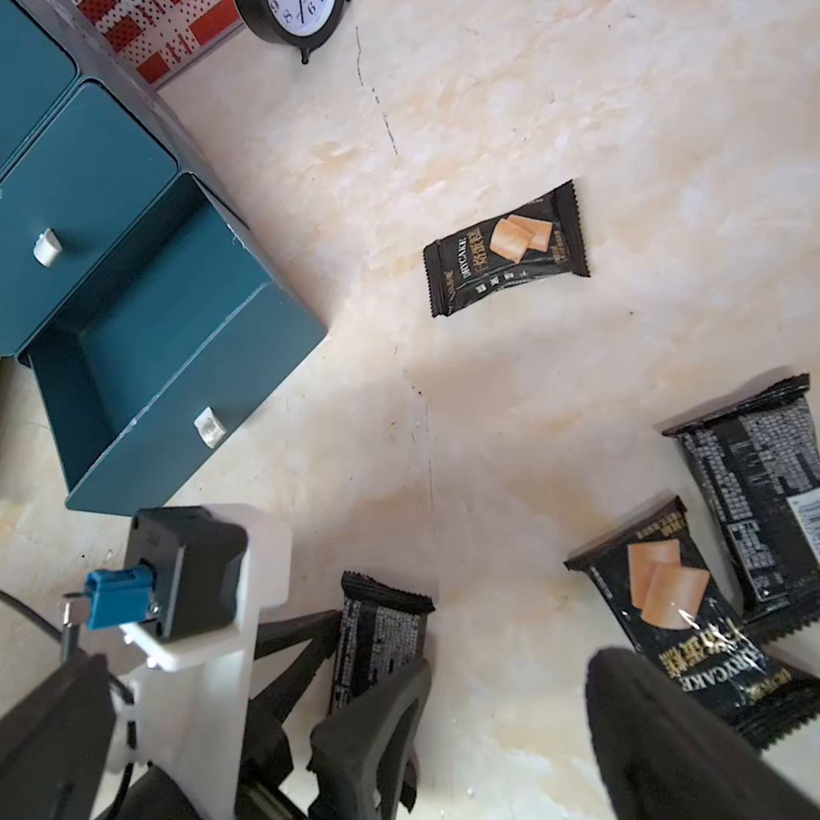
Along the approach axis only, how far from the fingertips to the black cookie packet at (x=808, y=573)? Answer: 3.0 in forward.
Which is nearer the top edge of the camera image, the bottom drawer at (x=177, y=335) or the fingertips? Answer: The bottom drawer at (x=177, y=335) is closer to the top edge than the fingertips.
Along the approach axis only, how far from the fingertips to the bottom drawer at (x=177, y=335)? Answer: 12.7 in forward.
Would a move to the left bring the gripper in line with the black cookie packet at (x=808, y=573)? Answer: No
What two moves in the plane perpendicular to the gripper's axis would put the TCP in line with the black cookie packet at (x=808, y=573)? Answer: The gripper should go 6.4 in right and 1.7 in down.
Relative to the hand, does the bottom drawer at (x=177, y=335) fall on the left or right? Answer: My answer: left.
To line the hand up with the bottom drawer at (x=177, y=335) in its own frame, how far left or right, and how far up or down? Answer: The alignment correction needed for the bottom drawer at (x=177, y=335) in the tool frame is 5.2 in left and 1.9 in down.
